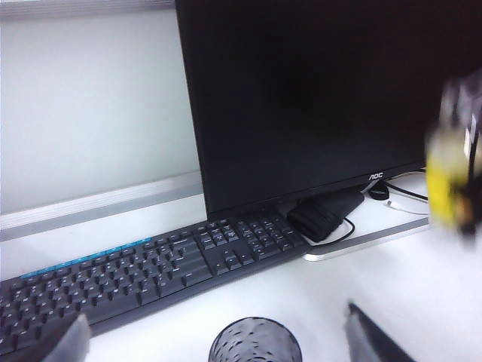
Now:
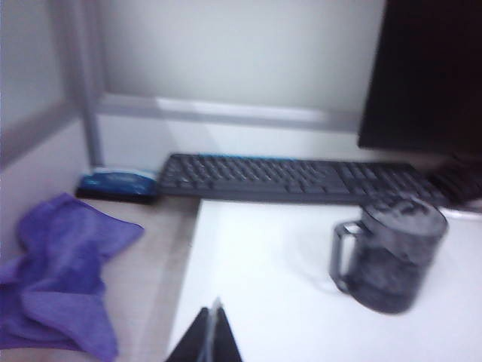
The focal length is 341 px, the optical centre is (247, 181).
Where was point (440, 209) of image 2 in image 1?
[304, 256]
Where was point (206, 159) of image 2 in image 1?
[32, 283]
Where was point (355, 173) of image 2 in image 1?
[215, 237]
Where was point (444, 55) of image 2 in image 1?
[262, 114]
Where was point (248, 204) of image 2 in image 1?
[95, 337]
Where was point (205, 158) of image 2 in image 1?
[31, 281]
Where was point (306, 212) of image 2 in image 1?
[168, 320]
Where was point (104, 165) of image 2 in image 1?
out of view
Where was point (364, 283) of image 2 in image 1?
out of view
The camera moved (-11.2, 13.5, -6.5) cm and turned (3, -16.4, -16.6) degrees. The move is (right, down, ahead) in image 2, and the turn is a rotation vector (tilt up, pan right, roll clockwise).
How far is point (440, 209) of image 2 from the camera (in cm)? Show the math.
Same point in image 1: (304, 256)
Lens distortion: small
Without the rotation = (304, 256) rotated by (-3, 16.4, 16.6) degrees = (382, 312)
Shift in y = 312 - 209 = 103 px
Pixels from centre = 312 - 181 = 131 px
Depth = (focal length * move down - pixels from centre * move ahead) / shift = (341 * 13.5 - 131 * (-6.5)) / 103 = (4603.5 - (-851.5)) / 103 = 5455 / 103 = 53.0 cm
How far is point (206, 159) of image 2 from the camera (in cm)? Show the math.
Same point in image 1: (32, 283)
Lens distortion: small
Without the rotation = (32, 283) rotated by (-3, 16.4, 16.6) degrees = (128, 243)
Shift in y = 243 - 159 = 84 px
Pixels from centre = 243 - 181 = 62 px
Depth = (focal length * move down - pixels from centre * move ahead) / shift = (341 * 13.5 - 62 * (-6.5)) / 84 = (4603.5 - (-403)) / 84 = 5006.5 / 84 = 59.6 cm
